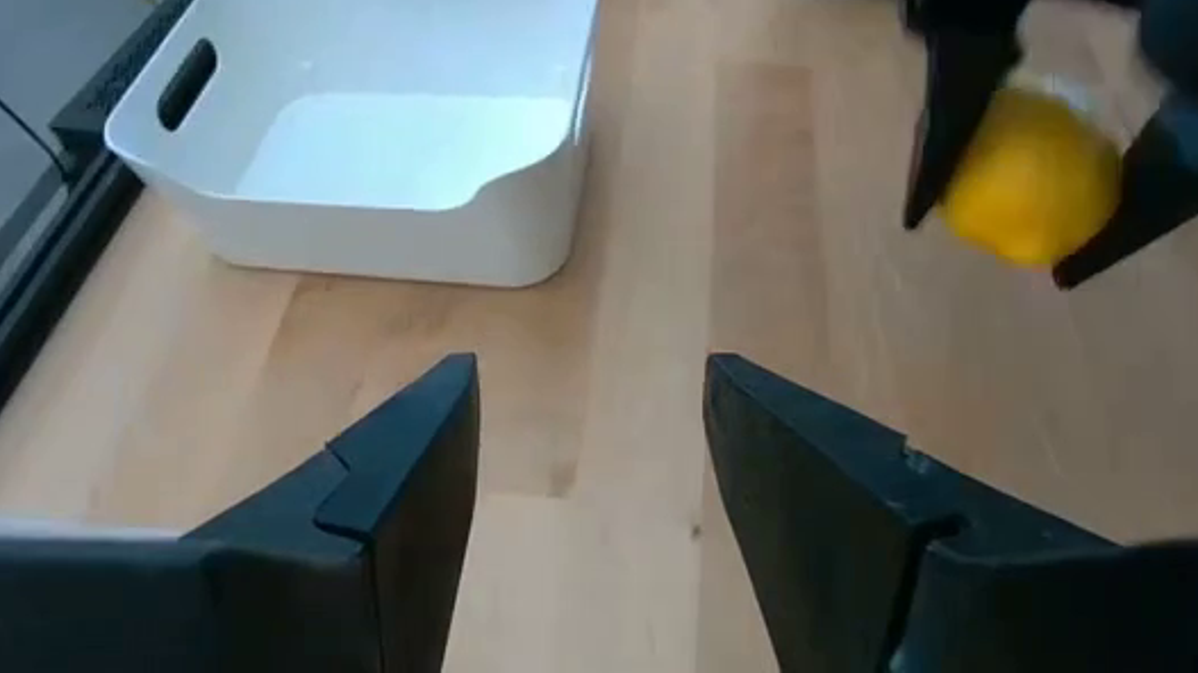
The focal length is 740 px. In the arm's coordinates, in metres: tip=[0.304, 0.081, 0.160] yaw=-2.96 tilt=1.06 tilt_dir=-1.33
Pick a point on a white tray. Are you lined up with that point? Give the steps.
White tray: pixel (364, 126)
Going straight down, the gripper lands at: (625, 666)
Error right in the image ≈ -0.117 m
Error up in the image ≈ 0.264 m
Image right, in the arm's axes = (cos(yaw), sin(yaw)) = (cos(-2.96), sin(-2.96)) = (-0.984, -0.181)
Image up, in the arm's axes = (-sin(yaw), cos(yaw)) = (0.181, -0.984)
Move = error right × image right + error up × image up = -0.117 × (-0.984, -0.181) + 0.264 × (0.181, -0.984) = (0.163, -0.239) m
Target = tip + move = (0.304, 0.081) + (0.163, -0.239) = (0.467, -0.158) m
Distance to move = √(0.163² + (-0.239)²) = 0.289 m
Lined up (within 0.02 m)? 0.289 ≥ 0.02, so no
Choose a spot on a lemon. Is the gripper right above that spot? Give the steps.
Lemon: pixel (1021, 185)
Going straight down, the gripper lands at: (625, 666)
Error right in the image ≈ 0.121 m
Error up in the image ≈ 0.095 m
Image right, in the arm's axes = (cos(yaw), sin(yaw)) = (cos(-2.96), sin(-2.96)) = (-0.984, -0.181)
Image up, in the arm's axes = (-sin(yaw), cos(yaw)) = (0.181, -0.984)
Move = error right × image right + error up × image up = 0.121 × (-0.984, -0.181) + 0.095 × (0.181, -0.984) = (-0.102, -0.115) m
Target = tip + move = (0.304, 0.081) + (-0.102, -0.115) = (0.202, -0.034) m
Distance to move = √((-0.102)² + (-0.115)²) = 0.154 m
Lined up (within 0.02 m)? 0.154 ≥ 0.02, so no
